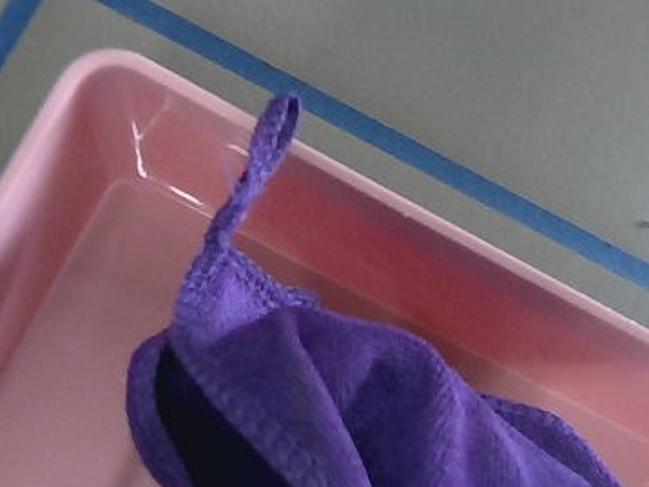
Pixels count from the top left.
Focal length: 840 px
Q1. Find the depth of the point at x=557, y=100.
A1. 36.8 cm

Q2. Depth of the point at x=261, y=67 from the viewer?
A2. 34.2 cm

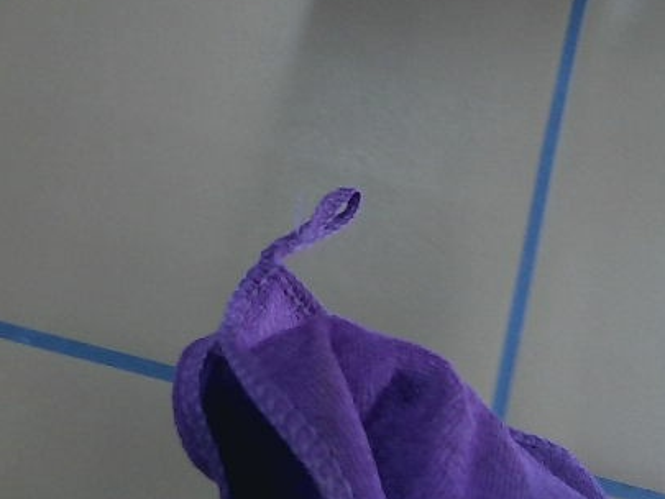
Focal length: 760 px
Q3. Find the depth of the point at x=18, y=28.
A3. 53.4 cm

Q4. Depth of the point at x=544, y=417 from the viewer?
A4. 45.7 cm

